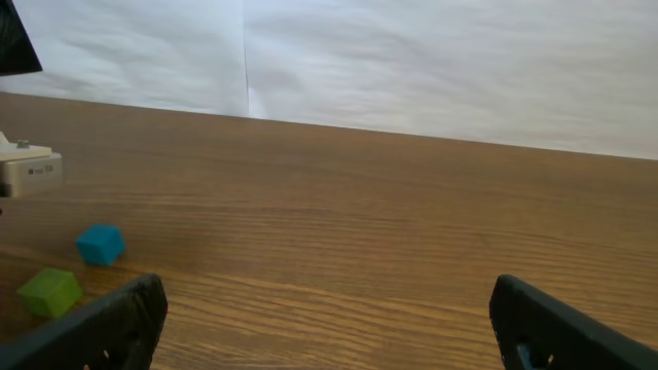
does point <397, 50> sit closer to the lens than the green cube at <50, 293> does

No

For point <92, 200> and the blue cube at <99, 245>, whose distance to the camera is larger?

My answer is point <92, 200>.

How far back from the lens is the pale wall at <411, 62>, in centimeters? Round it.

That's 56 centimeters.

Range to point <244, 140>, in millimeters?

566 millimeters, roughly.

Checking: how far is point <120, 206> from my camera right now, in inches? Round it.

16 inches, roughly.

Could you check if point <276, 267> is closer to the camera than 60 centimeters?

Yes

